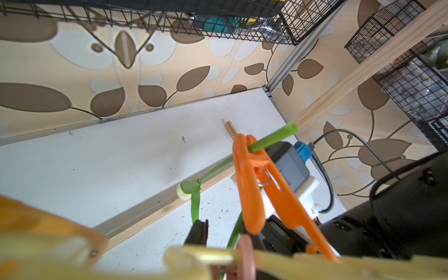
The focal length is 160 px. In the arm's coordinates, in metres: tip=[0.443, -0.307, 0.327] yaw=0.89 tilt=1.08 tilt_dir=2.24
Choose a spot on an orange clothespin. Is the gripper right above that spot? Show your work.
Orange clothespin: pixel (244, 174)
Where the gripper would land: (223, 227)
Gap right in the image ≈ 0.003 m
Gap up in the image ≈ 0.023 m
Image right, in the arm's axes = (cos(yaw), sin(yaw)) = (cos(0.89), sin(0.89)) = (0.629, 0.777)
Image up, in the arm's axes = (-sin(yaw), cos(yaw)) = (-0.777, 0.629)
Move = gap right × image right + gap up × image up = 0.003 × (0.629, 0.777) + 0.023 × (-0.777, 0.629) = (-0.016, 0.017) m
Target = tip + move = (0.443, -0.307) + (-0.016, 0.017) = (0.427, -0.290) m
Length of the move = √((-0.016)² + 0.017²) = 0.023 m
Lined up (within 0.02 m)? 0.023 ≥ 0.02, so no
